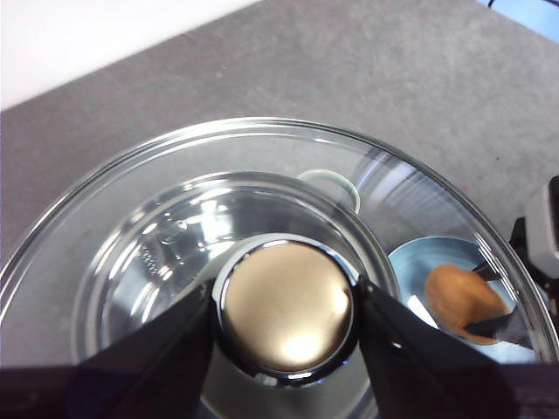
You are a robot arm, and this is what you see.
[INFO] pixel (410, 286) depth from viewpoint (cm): 45.8
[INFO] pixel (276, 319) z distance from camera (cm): 10.6
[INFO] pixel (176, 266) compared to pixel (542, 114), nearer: pixel (176, 266)
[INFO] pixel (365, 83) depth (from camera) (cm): 65.7
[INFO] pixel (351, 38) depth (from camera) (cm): 72.1
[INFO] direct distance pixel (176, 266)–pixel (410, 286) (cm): 34.3
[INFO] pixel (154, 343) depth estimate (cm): 8.8
